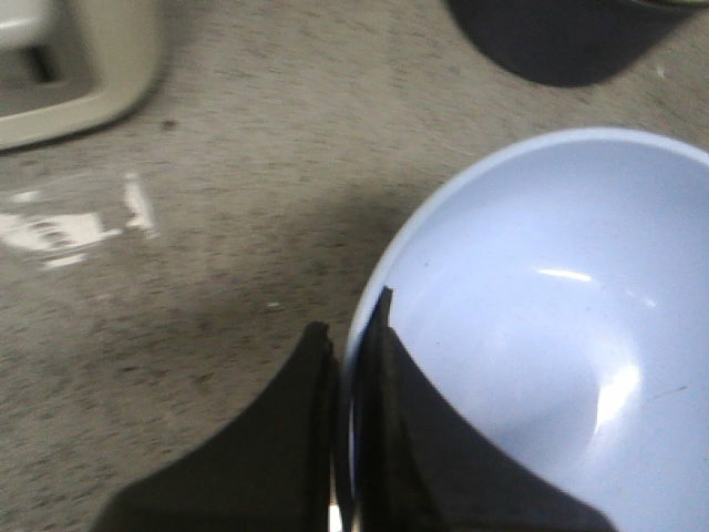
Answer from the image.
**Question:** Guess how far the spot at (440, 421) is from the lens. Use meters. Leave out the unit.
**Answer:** 0.082

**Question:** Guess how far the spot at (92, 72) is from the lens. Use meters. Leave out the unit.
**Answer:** 0.202

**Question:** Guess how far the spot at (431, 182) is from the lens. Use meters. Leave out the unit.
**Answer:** 0.309

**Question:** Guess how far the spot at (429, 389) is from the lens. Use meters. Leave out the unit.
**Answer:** 0.093

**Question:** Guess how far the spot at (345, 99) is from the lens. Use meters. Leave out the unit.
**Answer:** 0.311

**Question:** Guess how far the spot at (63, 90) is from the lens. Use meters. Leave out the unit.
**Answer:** 0.203

